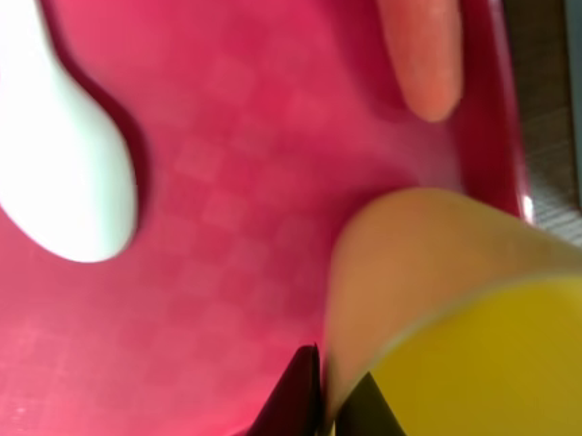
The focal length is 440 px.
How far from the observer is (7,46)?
0.109 metres

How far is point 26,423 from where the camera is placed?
152 mm

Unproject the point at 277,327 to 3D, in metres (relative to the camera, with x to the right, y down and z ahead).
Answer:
(-0.005, 0.039, 0.159)

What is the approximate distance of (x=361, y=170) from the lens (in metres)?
0.145

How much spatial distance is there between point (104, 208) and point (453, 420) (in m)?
0.114

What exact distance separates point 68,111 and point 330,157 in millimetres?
74

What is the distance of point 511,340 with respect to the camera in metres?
0.125

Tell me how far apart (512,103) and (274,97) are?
0.078 metres

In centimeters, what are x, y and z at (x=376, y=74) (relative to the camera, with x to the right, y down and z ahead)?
(2.7, -4.5, 13.5)

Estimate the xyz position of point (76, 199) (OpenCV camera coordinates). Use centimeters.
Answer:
(-5.7, -0.5, 12.2)

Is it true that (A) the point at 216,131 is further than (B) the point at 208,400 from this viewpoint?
No

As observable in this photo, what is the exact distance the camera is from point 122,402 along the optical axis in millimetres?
157

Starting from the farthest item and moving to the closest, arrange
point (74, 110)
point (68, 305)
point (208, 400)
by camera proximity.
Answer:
point (208, 400) → point (68, 305) → point (74, 110)

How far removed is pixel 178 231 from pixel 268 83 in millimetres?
53

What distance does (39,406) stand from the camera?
0.151 meters

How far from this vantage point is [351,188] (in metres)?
0.146

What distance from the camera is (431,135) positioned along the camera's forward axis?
0.478 ft

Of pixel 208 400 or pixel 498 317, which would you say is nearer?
pixel 498 317

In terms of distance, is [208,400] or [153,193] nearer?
[153,193]

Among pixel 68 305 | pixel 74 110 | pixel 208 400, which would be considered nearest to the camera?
pixel 74 110

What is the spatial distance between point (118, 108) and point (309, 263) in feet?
0.251

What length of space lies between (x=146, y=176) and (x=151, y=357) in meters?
0.063

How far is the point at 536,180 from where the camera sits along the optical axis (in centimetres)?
16.7
